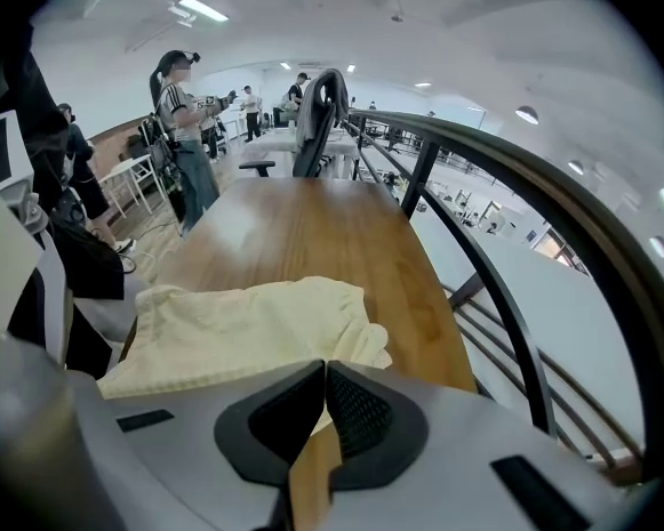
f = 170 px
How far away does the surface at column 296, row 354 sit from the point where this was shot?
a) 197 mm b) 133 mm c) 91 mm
a)
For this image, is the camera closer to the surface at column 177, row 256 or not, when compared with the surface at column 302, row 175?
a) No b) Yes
b)
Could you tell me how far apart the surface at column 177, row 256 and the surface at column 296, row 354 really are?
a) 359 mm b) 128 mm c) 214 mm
a)
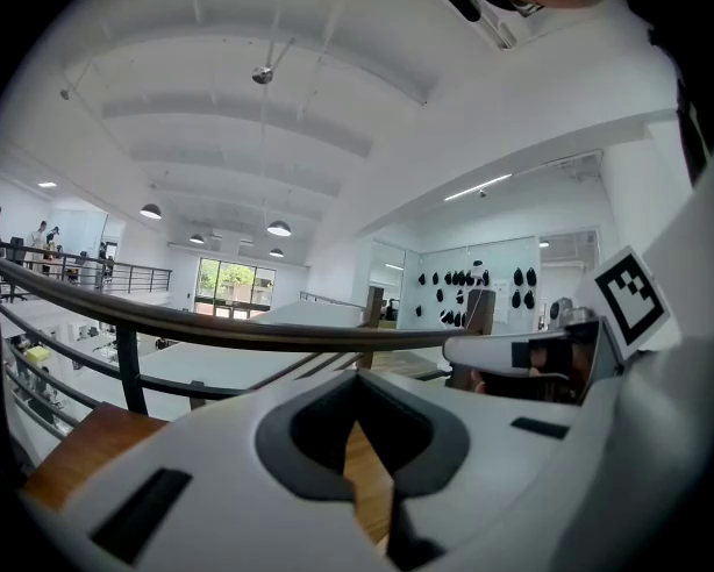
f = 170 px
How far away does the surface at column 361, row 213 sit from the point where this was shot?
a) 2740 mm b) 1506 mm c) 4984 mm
a)
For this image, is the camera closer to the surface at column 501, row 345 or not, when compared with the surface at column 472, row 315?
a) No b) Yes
b)
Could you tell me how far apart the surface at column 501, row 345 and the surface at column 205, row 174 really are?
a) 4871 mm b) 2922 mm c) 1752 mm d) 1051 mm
a)
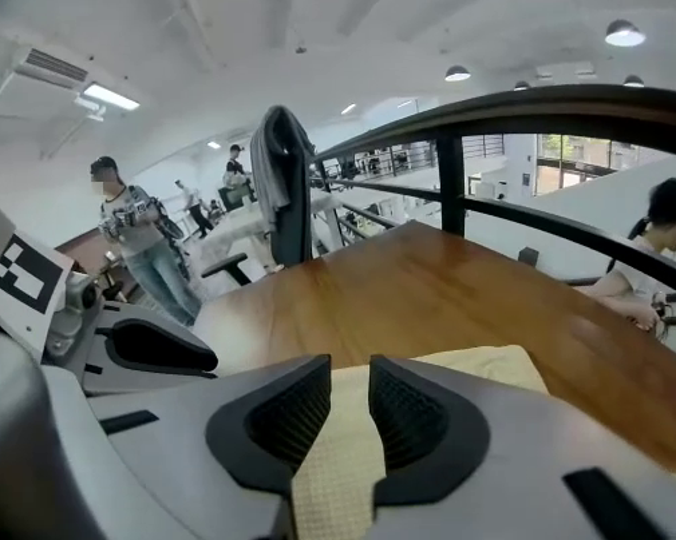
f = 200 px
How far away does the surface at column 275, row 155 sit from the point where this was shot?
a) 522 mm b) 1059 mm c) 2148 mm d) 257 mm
a)
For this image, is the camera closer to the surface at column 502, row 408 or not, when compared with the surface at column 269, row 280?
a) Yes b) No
a)
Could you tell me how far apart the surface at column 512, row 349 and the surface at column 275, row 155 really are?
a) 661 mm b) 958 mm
a)
